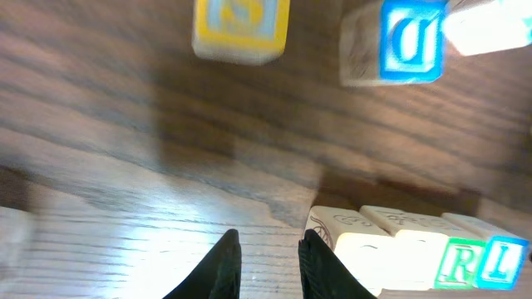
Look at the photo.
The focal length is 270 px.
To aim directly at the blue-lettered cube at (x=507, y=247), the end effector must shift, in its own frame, down.
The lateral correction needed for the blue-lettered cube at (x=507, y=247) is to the right.
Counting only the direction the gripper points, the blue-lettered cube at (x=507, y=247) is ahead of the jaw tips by 0.035m.
